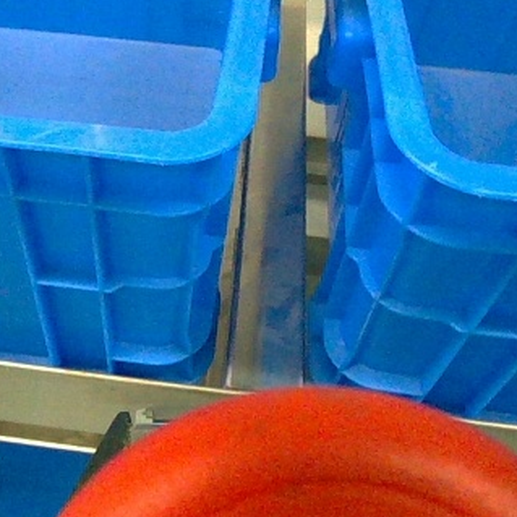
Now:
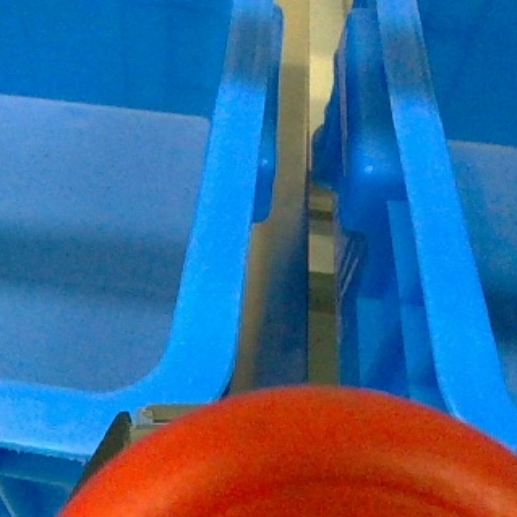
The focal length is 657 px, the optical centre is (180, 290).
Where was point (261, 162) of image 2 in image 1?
[270, 30]
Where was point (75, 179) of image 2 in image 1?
[108, 97]
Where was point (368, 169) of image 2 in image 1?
[349, 34]
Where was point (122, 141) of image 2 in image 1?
[146, 68]
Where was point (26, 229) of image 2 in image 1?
hidden
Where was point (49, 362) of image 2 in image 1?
hidden
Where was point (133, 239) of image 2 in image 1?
hidden
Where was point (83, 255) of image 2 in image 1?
hidden
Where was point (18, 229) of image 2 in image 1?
hidden
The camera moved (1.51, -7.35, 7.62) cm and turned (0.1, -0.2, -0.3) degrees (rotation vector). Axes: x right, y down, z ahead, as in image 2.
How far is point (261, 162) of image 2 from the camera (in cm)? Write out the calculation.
Match in image 1: (270, 30)
Lens distortion: small
With the camera's turn undone = (270, 30) rotated by (-0.1, 0.2, 0.3) degrees = (274, 32)
Shift in y = 32 - 162 = -130 px
Pixels from centre = 32 - 290 = -258 px
Depth = (focal length * move down - pixels from centre * move ahead) / shift = (657 * (-7.35) - (-258) * 7.62) / (-130) = (-4828.95 - (-1965.96)) / (-130) = -2862.99 / (-130) = 22.0 cm
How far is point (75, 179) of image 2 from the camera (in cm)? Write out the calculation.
Match in image 1: (108, 97)
Lens distortion: small
With the camera's turn undone = (108, 97) rotated by (-0.1, 0.2, 0.3) degrees = (111, 98)
Shift in y = 98 - 179 = -81 px
Pixels from centre = 98 - 290 = -192 px
Depth = (focal length * move down - pixels from centre * move ahead) / shift = (657 * (-7.35) - (-192) * 7.62) / (-81) = (-4828.95 - (-1463.04)) / (-81) = -3365.91 / (-81) = 41.6 cm
